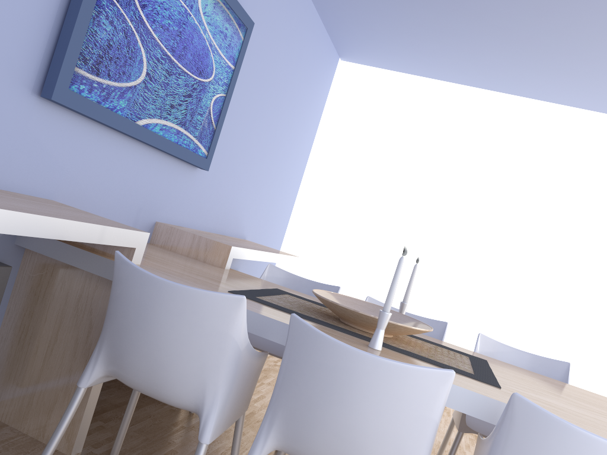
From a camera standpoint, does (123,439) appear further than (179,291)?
Yes

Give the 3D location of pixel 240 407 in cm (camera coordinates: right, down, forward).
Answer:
(-20, 57, 165)

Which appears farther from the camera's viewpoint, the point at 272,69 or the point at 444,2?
the point at 272,69

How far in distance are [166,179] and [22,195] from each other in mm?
960

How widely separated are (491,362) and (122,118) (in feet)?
6.13

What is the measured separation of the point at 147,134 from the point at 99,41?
512mm

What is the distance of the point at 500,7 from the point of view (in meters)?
3.23

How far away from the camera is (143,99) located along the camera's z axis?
7.58 ft

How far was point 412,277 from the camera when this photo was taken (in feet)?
7.95

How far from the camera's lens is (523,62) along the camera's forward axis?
12.7ft

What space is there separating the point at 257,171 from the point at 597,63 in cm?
245

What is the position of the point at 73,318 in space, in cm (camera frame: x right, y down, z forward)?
(-84, 33, 193)

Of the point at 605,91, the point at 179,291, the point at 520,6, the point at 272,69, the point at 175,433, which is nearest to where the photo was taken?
the point at 179,291

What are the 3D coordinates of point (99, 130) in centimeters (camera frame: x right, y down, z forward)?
(-86, -41, 221)

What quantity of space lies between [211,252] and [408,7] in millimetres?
2197

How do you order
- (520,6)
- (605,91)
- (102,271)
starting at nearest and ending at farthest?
(102,271), (520,6), (605,91)

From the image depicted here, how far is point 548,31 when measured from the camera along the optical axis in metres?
3.33

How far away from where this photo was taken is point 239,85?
325 centimetres

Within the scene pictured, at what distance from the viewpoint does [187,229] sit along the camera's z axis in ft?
9.64

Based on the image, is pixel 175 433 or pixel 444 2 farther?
pixel 444 2

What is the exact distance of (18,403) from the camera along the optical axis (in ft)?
6.41

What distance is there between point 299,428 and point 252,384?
362 mm

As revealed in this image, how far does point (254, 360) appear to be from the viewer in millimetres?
1655
